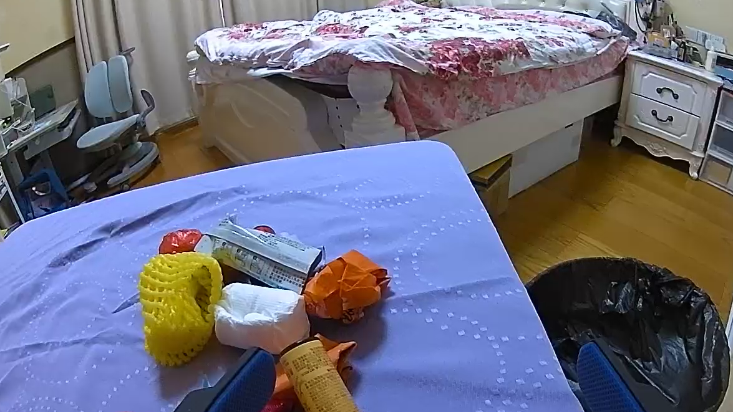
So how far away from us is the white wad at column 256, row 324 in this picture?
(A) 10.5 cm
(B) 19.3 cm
(B)
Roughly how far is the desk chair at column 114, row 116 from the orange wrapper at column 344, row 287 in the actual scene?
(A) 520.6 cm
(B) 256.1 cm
(B)
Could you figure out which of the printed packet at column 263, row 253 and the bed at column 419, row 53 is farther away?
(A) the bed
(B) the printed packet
(A)
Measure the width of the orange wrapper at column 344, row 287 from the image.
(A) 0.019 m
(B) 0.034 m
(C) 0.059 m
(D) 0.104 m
(B)
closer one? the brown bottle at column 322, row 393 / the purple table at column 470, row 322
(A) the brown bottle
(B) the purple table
(A)
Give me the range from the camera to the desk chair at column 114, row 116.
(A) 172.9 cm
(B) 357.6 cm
(A)
